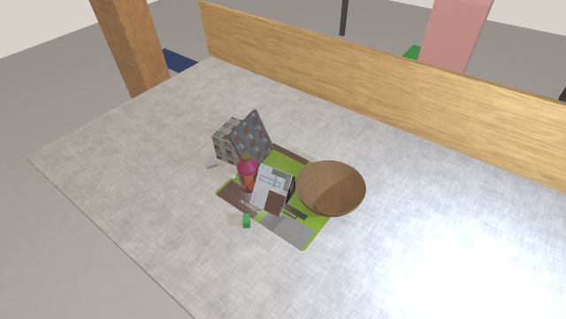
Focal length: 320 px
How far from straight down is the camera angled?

45°

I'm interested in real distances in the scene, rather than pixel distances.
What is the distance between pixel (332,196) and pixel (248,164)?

28.7 cm

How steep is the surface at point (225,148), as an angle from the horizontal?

90°

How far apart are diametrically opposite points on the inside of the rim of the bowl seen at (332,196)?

20.4 cm

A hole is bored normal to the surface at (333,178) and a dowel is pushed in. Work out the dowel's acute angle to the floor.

39°

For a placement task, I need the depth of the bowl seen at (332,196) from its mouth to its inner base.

8.7 cm

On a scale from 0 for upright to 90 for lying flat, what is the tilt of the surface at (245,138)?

22°

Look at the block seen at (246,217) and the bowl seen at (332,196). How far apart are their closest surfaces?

15.7 cm

